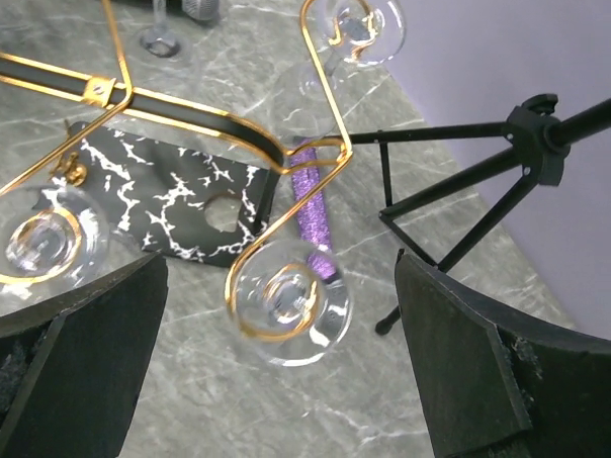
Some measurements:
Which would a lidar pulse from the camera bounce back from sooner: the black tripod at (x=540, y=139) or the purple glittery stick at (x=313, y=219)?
The black tripod.
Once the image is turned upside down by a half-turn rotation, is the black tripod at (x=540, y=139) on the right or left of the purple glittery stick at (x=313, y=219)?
Left.
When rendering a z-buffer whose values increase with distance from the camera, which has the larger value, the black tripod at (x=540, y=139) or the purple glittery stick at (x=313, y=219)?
The purple glittery stick.
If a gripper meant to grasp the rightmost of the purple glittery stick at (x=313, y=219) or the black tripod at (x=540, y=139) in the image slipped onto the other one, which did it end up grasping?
The purple glittery stick.
